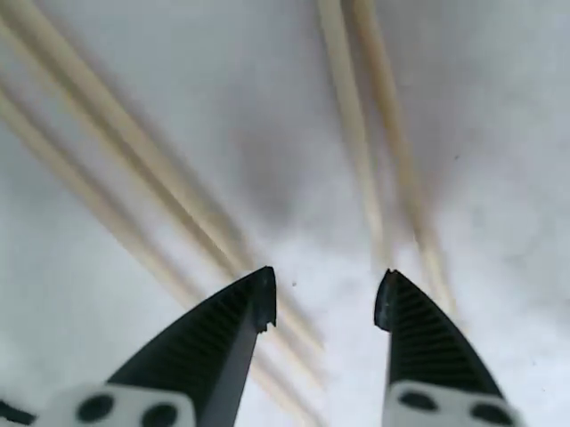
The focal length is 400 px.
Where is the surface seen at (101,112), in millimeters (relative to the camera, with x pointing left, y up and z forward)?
(54, 29, 114)

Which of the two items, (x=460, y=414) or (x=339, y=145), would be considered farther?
(x=339, y=145)

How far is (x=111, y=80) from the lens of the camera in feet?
0.361

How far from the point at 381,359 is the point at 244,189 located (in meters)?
0.085

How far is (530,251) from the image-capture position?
0.131 meters

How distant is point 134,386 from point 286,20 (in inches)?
3.60

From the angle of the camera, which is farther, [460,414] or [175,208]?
[175,208]

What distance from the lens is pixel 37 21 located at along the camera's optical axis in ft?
0.340

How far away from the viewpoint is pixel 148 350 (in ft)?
0.293

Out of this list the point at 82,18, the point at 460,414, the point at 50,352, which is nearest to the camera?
the point at 460,414

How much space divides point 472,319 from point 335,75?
0.322 ft

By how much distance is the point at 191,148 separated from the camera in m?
0.118

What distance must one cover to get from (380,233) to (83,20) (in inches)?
4.05

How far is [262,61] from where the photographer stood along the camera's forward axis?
107 millimetres

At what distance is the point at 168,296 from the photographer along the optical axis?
14.2 centimetres

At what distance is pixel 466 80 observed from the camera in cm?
10.8

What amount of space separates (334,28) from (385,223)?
0.060m

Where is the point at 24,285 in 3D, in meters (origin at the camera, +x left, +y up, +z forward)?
(0.094, -0.025, 0.141)

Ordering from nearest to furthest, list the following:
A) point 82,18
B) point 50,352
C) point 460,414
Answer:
point 460,414 < point 82,18 < point 50,352

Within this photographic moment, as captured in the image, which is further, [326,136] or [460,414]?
[326,136]

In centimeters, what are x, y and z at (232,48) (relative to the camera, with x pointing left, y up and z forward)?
(1.6, 4.3, 10.6)

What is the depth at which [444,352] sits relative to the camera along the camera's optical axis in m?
0.088
